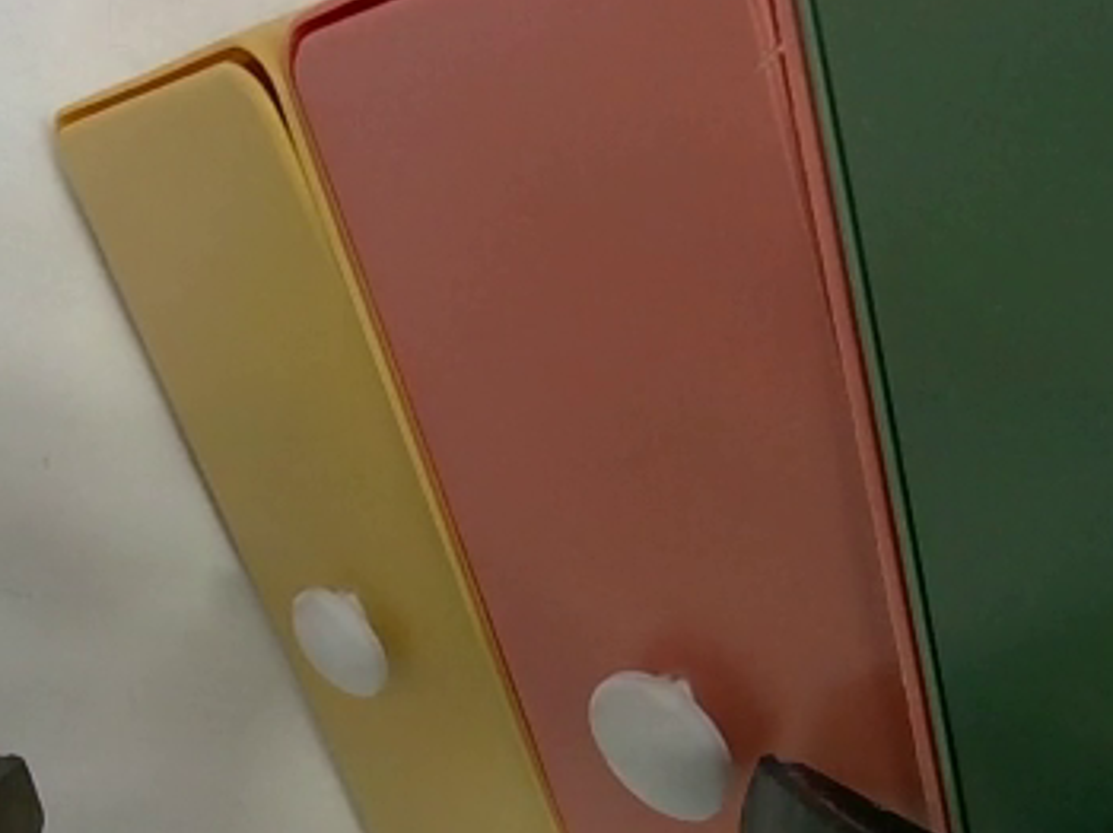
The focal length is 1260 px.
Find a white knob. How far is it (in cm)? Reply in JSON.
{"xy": [663, 745], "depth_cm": 15.3}
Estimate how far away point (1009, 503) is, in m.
0.105
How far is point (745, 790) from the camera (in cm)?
15.4
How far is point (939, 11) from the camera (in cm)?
8.8
